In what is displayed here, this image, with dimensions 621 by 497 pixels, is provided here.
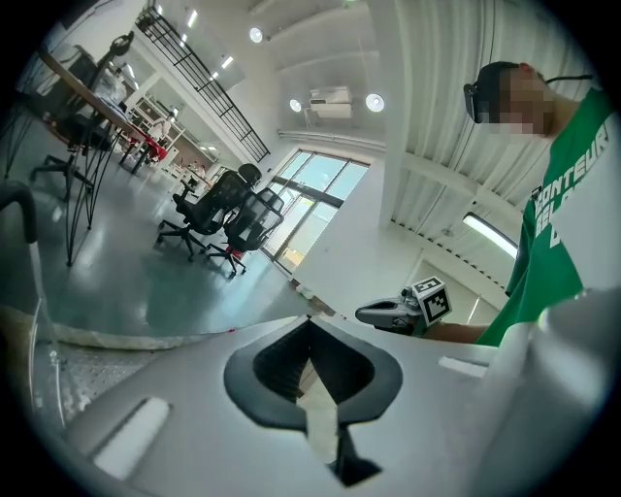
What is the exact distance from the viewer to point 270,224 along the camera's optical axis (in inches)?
67.43

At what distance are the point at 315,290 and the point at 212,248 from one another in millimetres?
2375

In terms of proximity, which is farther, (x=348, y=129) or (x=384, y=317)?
(x=348, y=129)

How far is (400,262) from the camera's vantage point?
2.953 meters

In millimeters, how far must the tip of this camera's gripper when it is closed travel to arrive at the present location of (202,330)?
1031

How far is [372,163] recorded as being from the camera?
3.983 meters

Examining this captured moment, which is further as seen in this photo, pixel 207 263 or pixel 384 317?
pixel 207 263

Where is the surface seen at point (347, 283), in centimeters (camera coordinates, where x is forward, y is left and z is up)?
(320.9, -87.4, -82.3)

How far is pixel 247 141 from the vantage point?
5.144 metres

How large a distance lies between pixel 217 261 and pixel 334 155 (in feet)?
17.655

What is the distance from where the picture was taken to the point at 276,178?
5.767 meters

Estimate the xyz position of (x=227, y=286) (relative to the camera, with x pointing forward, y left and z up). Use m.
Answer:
(1.422, 0.868, -0.419)

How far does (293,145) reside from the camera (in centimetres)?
574.4

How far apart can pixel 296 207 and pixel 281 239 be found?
1.227 metres

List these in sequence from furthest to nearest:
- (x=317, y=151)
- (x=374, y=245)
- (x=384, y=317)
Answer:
(x=317, y=151) > (x=374, y=245) > (x=384, y=317)

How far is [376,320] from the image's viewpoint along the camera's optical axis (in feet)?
0.916

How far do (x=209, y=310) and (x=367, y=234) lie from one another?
3.374 meters

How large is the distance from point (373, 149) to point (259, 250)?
486.0 cm

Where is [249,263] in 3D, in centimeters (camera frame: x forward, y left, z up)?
(270.5, 114.0, -30.8)

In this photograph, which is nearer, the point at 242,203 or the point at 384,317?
the point at 384,317

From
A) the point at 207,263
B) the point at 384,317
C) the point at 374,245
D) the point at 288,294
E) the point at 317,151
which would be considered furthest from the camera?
the point at 317,151

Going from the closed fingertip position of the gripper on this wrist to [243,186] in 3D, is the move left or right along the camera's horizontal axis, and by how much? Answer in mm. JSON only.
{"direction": "left", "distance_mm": 691}

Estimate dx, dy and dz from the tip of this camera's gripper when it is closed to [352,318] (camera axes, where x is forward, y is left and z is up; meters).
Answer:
(2.819, -0.933, -1.492)

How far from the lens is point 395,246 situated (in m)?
3.084

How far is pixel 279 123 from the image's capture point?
555.5cm

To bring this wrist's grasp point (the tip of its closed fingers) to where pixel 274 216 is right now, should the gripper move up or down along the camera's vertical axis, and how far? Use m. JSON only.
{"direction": "up", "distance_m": 0.409}

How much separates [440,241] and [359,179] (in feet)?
9.782
